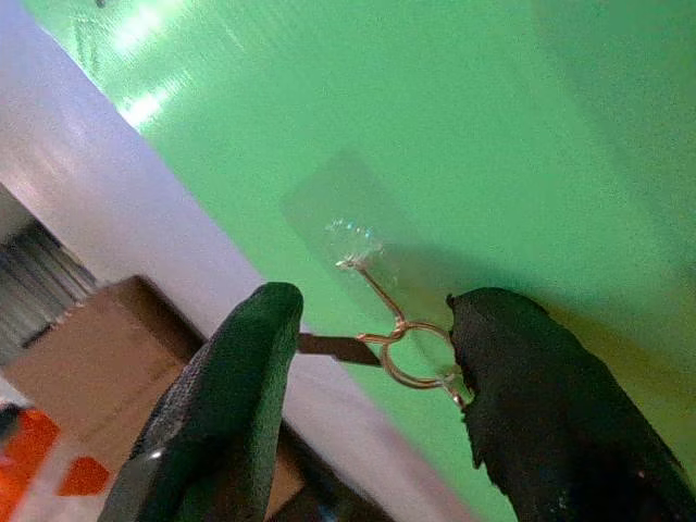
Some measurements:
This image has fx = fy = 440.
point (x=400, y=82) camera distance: 0.076 meters
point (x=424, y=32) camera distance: 0.068 meters
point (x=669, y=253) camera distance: 0.067 meters
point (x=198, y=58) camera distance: 0.104 meters
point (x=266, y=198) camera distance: 0.123 meters
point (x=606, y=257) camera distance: 0.073 meters
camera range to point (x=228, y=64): 0.099 meters
